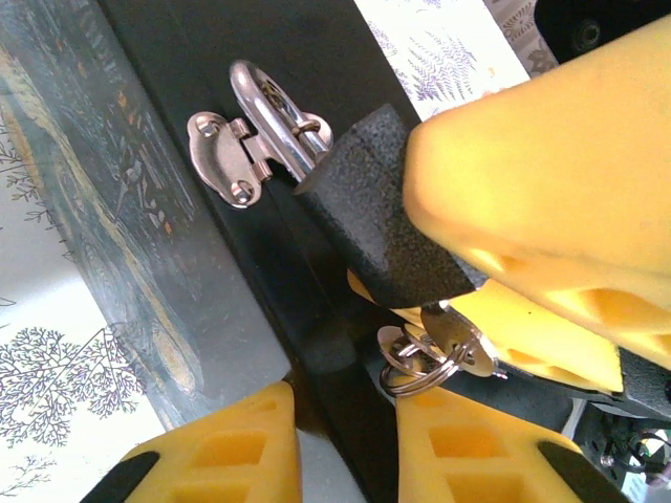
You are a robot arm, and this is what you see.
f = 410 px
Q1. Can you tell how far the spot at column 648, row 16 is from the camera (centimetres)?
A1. Around 10.4 cm

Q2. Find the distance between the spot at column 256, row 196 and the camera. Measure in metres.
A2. Around 0.085 m

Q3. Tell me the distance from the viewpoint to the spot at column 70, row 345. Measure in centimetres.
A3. Around 21.2 cm

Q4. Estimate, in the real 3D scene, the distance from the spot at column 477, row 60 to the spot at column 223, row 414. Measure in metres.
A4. Around 0.572 m

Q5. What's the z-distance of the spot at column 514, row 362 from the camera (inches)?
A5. Around 3.4 in

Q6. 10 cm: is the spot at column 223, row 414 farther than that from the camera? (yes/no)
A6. No

